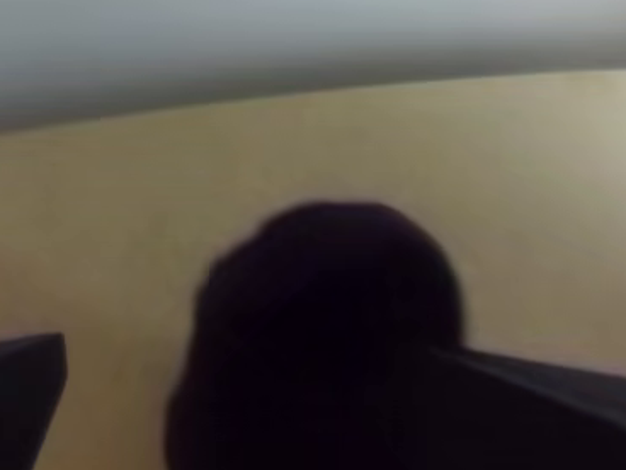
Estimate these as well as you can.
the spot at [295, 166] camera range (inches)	11.4
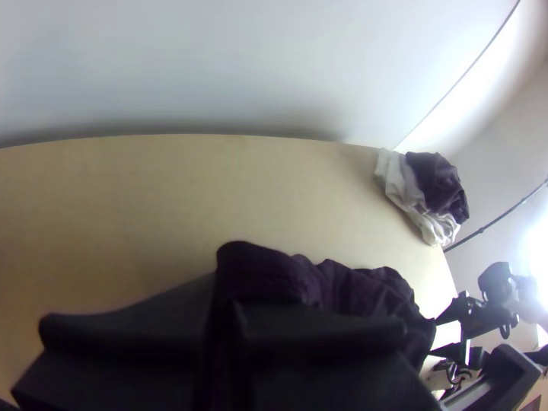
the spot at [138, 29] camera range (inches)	12.9
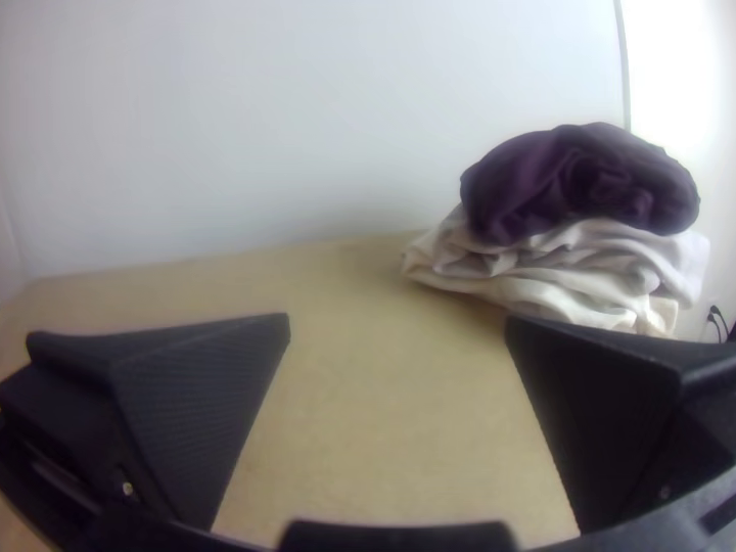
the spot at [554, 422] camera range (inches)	3.0
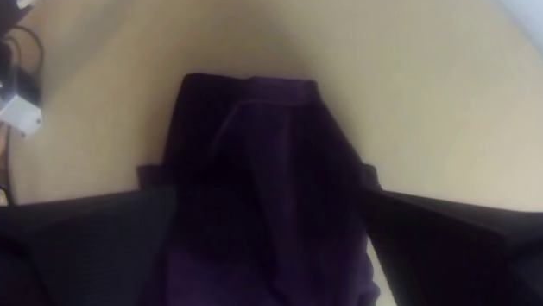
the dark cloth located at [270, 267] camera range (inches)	8.8
